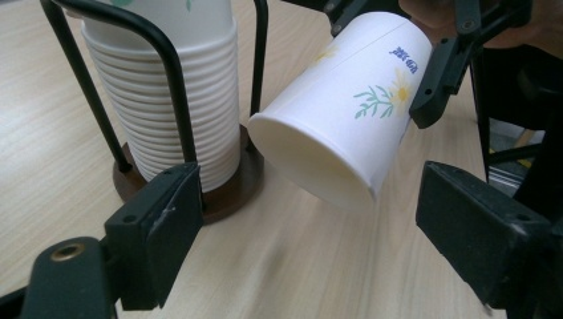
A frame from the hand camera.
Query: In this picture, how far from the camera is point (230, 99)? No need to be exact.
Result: Roughly 6in.
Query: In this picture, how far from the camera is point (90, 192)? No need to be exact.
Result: Roughly 8in.
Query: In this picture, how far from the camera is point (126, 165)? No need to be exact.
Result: Roughly 8in.
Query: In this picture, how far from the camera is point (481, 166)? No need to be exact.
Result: Roughly 11in.
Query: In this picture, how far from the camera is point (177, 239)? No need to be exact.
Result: Roughly 3in.
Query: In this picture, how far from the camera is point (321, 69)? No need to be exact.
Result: Roughly 5in.
